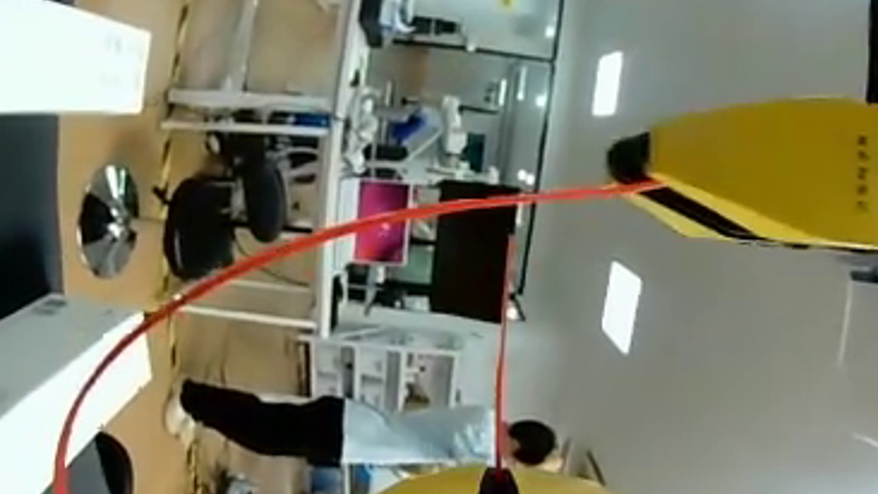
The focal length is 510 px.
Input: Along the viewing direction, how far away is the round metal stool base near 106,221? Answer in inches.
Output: 50.3
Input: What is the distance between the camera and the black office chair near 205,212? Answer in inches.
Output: 56.4
